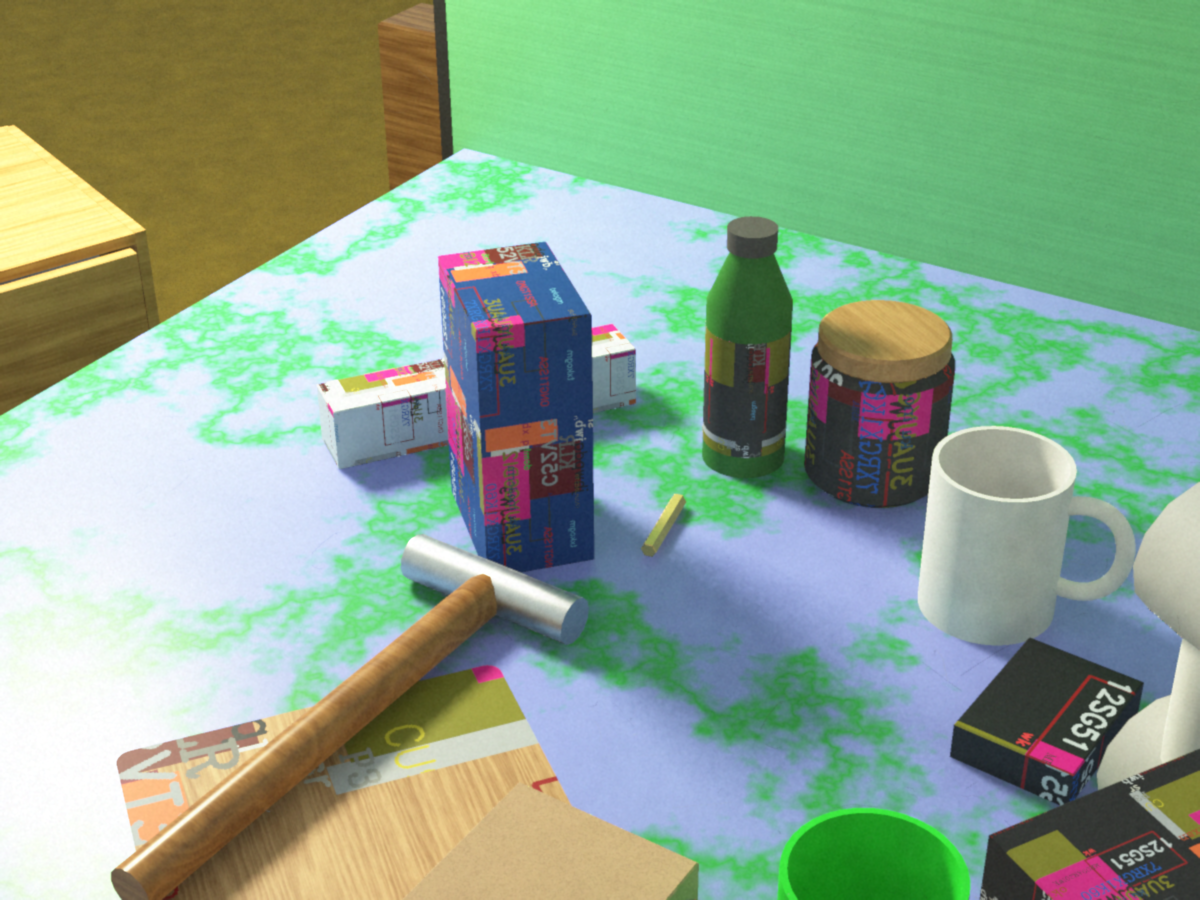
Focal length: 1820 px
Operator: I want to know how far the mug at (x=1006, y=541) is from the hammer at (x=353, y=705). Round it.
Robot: They're about 35 cm apart.
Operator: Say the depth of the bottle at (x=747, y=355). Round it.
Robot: The bottle at (x=747, y=355) sits about 108 cm away.
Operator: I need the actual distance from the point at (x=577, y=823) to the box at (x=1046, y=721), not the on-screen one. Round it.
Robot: Around 25 cm, point to point.
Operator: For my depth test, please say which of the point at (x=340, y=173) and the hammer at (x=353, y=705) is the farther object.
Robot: I'd go with the point at (x=340, y=173).
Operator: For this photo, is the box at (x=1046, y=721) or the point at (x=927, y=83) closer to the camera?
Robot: The box at (x=1046, y=721), I think.
